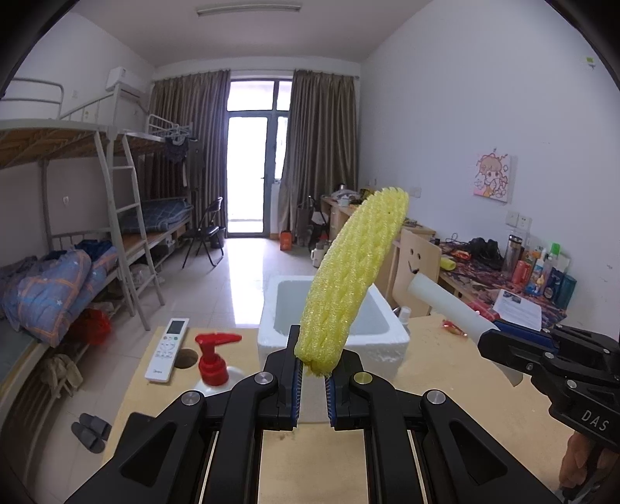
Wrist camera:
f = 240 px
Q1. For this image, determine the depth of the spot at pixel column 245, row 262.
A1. 9.0 feet

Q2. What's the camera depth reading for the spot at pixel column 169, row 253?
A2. 8.3 feet

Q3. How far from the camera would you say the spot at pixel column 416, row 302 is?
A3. 3.5 feet

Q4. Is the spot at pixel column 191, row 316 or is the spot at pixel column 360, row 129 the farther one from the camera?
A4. The spot at pixel column 360, row 129

